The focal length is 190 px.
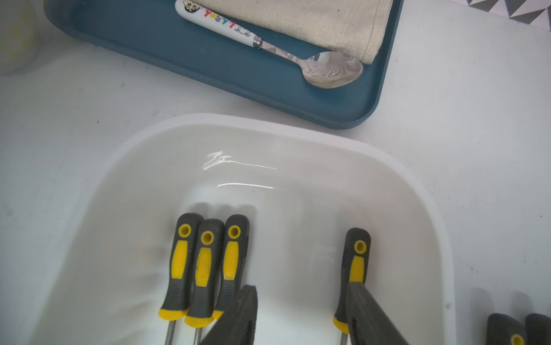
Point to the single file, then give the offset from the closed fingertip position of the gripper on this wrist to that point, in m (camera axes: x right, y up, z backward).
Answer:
(355,257), offset (0.043, 0.001, -0.038)

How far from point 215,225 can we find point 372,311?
0.103 meters

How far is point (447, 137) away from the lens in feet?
0.602

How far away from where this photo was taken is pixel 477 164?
0.178 metres

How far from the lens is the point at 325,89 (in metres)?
0.179

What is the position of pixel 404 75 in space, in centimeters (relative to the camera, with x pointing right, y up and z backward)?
(12.1, 9.9, -19.7)

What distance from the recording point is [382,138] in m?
0.177

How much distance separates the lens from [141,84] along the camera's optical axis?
0.576 ft

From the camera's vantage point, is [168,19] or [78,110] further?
[168,19]

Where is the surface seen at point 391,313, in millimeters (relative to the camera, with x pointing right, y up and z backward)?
(71, -85, -131)

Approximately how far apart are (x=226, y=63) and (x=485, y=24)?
0.999 feet

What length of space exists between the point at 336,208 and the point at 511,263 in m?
0.150

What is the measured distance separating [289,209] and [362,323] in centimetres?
9.0

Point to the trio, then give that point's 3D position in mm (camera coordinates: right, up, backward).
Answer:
(204,262), at (-54, -51, -126)

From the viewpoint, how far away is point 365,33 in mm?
174

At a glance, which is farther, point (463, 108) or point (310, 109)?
point (463, 108)

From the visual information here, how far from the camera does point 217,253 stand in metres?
0.130

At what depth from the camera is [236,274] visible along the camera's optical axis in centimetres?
12.7
